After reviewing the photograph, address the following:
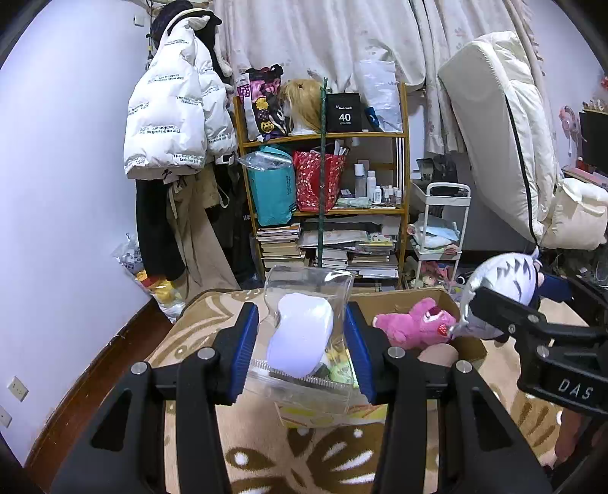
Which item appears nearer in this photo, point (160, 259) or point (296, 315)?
point (296, 315)

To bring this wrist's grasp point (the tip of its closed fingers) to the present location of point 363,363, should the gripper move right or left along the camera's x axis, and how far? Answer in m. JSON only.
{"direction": "right", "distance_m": 0.023}

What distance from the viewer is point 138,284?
1.00 m

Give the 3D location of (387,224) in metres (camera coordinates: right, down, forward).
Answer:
(0.410, -0.111, 1.051)

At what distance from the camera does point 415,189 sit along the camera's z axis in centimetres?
88.9

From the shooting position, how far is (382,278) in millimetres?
1082

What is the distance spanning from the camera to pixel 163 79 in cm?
54.1

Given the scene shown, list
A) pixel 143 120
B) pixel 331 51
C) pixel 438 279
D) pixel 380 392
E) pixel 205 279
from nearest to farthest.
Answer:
pixel 380 392, pixel 143 120, pixel 331 51, pixel 438 279, pixel 205 279

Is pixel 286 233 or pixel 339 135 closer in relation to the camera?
pixel 339 135

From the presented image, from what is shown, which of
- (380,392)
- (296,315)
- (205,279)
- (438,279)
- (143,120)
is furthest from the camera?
(205,279)

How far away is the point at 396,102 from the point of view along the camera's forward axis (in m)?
0.76

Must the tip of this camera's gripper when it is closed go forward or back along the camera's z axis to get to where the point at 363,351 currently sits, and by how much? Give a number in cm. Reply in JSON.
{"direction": "back", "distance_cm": 5.1}

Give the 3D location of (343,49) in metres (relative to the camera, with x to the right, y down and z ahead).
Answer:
(0.194, -0.897, 0.762)

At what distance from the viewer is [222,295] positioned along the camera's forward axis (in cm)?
56.2

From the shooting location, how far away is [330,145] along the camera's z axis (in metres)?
0.88

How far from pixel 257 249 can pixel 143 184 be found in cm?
60.4

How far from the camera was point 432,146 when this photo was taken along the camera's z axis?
939 mm

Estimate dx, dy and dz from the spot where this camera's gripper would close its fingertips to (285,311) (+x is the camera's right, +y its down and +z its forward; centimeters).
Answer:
(-0.7, -0.4, -1.8)

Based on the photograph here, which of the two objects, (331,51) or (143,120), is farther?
(331,51)

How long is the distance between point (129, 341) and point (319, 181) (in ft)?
4.03

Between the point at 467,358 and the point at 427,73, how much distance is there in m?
1.17

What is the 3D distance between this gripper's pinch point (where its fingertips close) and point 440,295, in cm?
28.1

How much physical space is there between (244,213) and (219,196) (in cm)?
15.8

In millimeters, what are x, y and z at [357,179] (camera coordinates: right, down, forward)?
(253, -308, 1006)

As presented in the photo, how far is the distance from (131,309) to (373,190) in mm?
1352

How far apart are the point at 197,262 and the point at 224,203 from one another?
0.32 m

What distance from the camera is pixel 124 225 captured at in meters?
0.90
